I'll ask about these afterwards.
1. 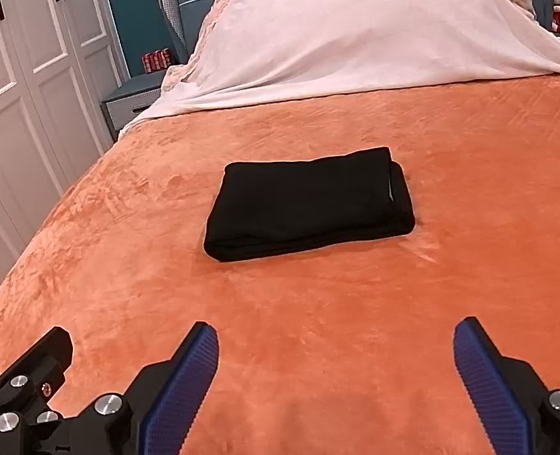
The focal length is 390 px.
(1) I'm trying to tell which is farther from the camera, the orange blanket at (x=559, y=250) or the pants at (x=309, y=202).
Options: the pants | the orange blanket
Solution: the pants
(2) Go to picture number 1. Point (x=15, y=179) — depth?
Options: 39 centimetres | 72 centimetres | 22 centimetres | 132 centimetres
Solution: 132 centimetres
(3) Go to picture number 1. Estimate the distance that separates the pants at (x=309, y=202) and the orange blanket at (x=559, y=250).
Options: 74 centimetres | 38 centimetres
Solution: 38 centimetres
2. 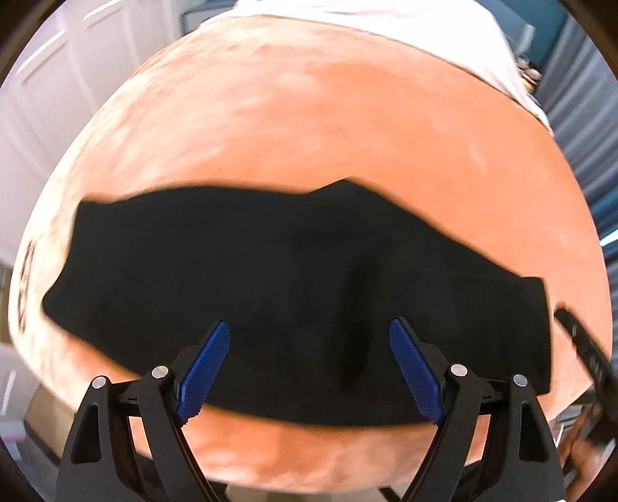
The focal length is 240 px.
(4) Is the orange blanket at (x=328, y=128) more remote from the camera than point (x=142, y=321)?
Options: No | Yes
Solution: Yes
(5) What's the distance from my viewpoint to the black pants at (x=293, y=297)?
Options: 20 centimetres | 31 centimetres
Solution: 20 centimetres
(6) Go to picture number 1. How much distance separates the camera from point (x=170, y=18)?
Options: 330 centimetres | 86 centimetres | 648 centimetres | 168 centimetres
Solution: 168 centimetres
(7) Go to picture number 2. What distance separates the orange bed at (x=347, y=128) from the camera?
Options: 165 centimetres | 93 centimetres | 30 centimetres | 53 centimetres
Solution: 30 centimetres
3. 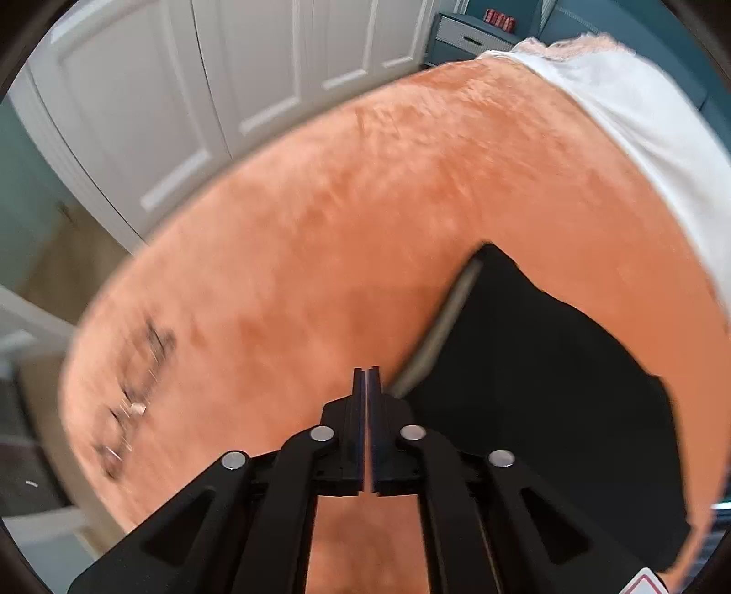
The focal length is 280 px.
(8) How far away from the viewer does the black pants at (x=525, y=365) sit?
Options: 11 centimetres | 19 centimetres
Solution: 19 centimetres
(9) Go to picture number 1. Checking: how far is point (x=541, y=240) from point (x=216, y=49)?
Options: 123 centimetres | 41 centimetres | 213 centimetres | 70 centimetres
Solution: 123 centimetres
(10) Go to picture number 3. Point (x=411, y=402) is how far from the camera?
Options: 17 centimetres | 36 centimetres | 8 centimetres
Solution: 17 centimetres
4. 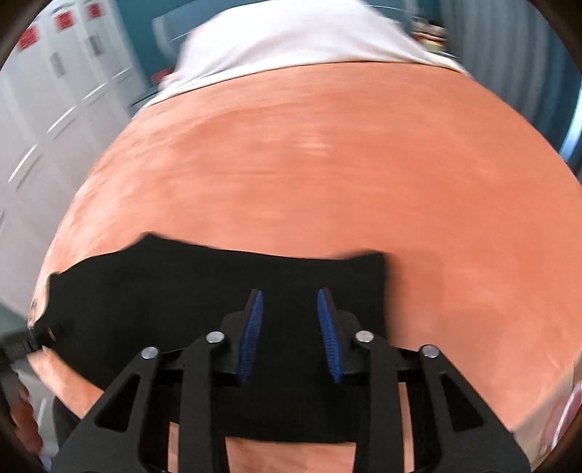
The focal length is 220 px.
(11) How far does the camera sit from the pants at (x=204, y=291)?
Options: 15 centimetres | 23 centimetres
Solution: 23 centimetres
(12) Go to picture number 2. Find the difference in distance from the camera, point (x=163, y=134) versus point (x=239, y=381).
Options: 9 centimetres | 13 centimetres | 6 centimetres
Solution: 9 centimetres
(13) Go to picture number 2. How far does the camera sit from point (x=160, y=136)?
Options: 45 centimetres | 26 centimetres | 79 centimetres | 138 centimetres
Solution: 26 centimetres
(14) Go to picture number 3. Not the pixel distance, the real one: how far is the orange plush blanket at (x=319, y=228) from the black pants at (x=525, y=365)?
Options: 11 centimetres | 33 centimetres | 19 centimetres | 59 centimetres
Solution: 19 centimetres
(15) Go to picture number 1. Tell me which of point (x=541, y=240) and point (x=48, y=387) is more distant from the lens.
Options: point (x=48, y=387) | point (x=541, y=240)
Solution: point (x=541, y=240)
